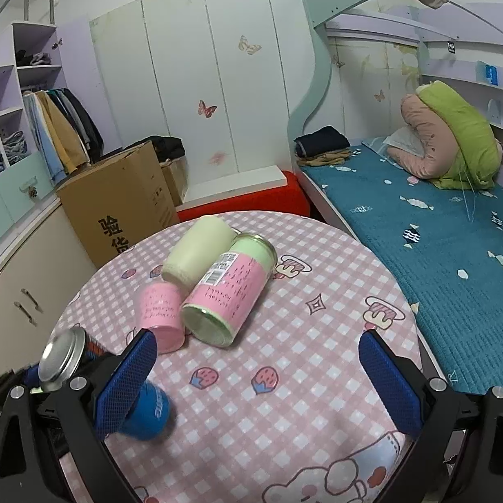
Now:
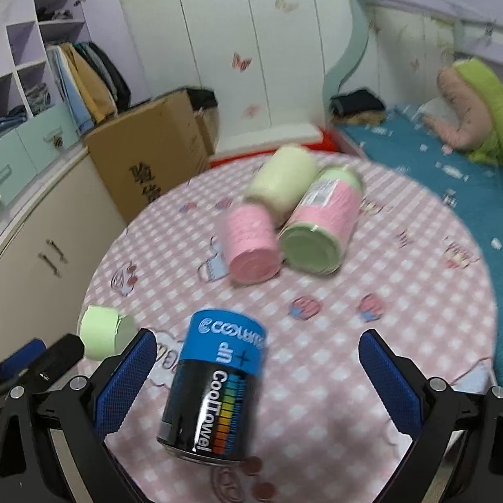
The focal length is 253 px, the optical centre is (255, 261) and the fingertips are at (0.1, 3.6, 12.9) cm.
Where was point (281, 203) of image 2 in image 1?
[190, 278]
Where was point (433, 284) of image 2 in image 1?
[341, 353]
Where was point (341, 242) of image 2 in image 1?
[232, 319]
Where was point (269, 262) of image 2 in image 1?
[173, 336]
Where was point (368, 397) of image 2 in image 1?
[250, 463]
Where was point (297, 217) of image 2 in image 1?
[192, 296]
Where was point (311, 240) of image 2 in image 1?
[204, 319]
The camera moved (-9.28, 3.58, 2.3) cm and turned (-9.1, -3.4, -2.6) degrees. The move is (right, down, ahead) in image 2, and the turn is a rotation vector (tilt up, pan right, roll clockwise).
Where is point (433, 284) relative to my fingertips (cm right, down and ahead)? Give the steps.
Same point in image 1: (341, 353)
Lens distortion: too large to triangulate
Depth by eye ≈ 22.2 cm
Right of the camera ≈ 19.2 cm
Down from the camera ≈ 2.5 cm
Offset = (right, down, depth) - fingertips = (19.2, 2.5, 22.2) - (0.1, 3.6, 12.9) = (19.1, -1.1, 9.3) cm
If I closed now, would that point be between the fingertips? no
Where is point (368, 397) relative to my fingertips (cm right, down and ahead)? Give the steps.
Same point in image 1: (250, 463)
Lens distortion: too large to triangulate
Depth by eye ≈ 17.0 cm
Right of the camera ≈ 9.2 cm
Down from the camera ≈ 11.1 cm
Offset = (right, down, depth) - fingertips = (9.2, 11.1, 17.0) - (0.1, 3.6, 12.9) = (9.1, 7.5, 4.1) cm
If I closed now, would that point be between the fingertips? no
